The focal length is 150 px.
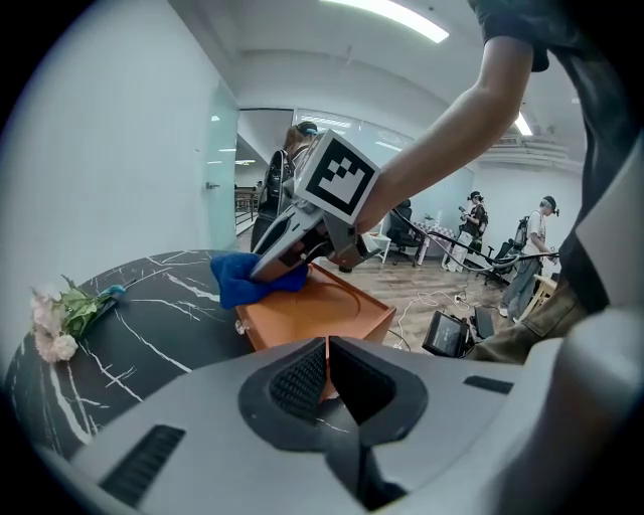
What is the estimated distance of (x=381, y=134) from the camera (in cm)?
214.9

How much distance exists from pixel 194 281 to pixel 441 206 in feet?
13.154

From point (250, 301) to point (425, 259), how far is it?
3.545 meters

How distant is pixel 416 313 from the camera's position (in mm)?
1324

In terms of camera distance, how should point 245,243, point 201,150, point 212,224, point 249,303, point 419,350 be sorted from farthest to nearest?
point 245,243 → point 212,224 → point 201,150 → point 419,350 → point 249,303

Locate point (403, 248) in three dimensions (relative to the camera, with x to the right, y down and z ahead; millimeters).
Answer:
(1488, -212, 2706)

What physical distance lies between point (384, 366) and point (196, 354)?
0.750 ft

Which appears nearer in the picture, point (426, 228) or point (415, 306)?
point (415, 306)

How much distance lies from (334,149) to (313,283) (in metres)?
0.174

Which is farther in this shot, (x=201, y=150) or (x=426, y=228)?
(x=426, y=228)

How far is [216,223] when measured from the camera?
1813 millimetres

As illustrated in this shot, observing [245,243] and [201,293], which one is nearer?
[201,293]

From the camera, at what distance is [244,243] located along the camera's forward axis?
8.458 feet

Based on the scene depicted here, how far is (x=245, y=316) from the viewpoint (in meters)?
0.165

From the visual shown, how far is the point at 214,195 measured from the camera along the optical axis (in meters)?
1.662

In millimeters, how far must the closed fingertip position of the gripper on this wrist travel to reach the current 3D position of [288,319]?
68

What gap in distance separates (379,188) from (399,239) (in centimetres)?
271.2

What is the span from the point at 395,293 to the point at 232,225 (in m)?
2.662

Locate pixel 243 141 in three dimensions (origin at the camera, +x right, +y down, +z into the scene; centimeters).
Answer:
(-151.6, -220.2, 217.9)

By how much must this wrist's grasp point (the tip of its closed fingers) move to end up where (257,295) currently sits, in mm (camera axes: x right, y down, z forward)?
(-91, -10, 64)

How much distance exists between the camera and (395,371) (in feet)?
0.181

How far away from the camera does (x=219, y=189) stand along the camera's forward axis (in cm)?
176.0

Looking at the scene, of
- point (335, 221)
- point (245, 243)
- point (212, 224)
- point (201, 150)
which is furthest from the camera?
point (245, 243)

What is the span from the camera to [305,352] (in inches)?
3.25

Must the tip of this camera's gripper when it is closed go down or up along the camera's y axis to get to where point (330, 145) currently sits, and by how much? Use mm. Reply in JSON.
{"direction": "up", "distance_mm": 152}

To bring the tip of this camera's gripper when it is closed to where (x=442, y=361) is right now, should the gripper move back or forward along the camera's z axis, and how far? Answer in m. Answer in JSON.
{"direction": "back", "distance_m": 0.056}

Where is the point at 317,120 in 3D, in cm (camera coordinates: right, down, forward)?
(-12.4, -231.2, 197.4)
